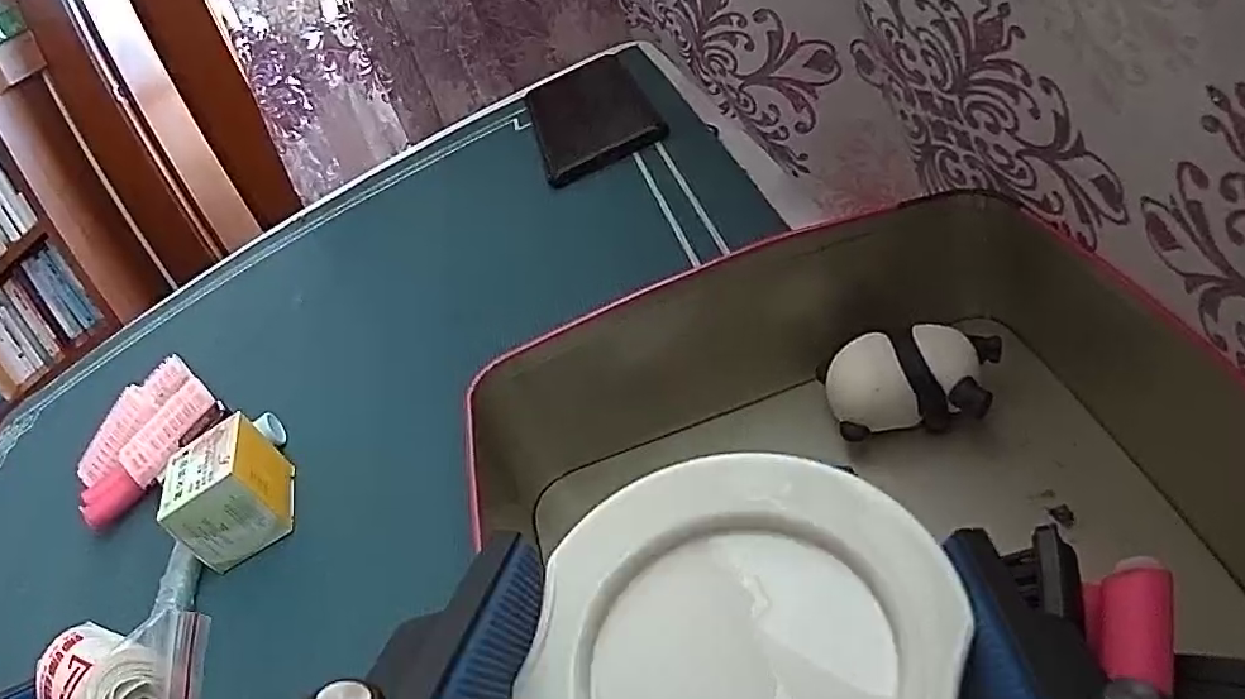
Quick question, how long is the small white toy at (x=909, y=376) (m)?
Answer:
I make the small white toy at (x=909, y=376) about 0.05 m.
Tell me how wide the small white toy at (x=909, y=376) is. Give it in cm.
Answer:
About 3 cm.
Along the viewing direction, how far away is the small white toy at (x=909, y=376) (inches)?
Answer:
Around 9 in.
